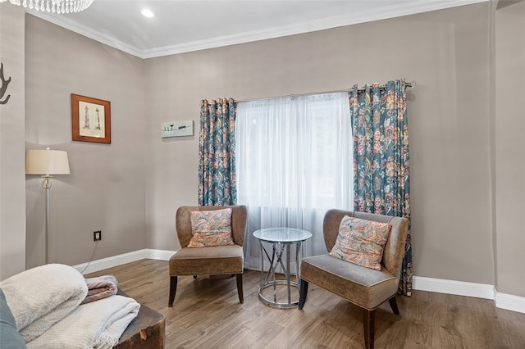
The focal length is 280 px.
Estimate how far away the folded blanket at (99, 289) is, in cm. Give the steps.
Edge pixels: (81, 303), (116, 278)
Actual size ≈ 22.5 cm
Apparent size = √((116 − 81)² + (303 − 278)²) = 43 px
Depth = focal length × actual size ÷ apparent size = 280 × 22.5 ÷ 43 = 146.5 cm
